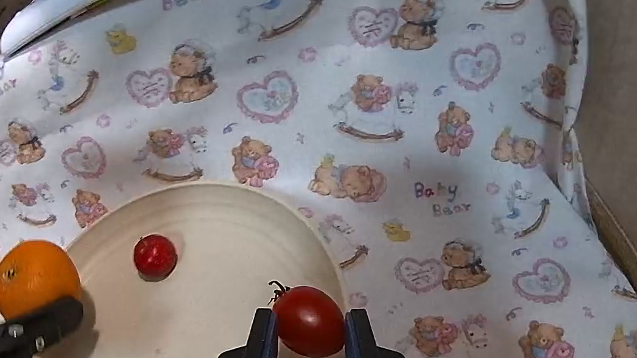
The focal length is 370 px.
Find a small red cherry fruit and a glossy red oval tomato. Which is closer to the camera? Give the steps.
Small red cherry fruit: at (156, 256), depth ≈ 19.5 cm
Glossy red oval tomato: at (309, 316), depth ≈ 11.7 cm
Comparison: 11.7 < 19.5
Closer to the camera: glossy red oval tomato
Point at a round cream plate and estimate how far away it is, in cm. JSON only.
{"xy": [146, 341], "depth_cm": 17.7}
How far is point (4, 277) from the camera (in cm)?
13.7
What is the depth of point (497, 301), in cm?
17.5
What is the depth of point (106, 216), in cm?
21.4
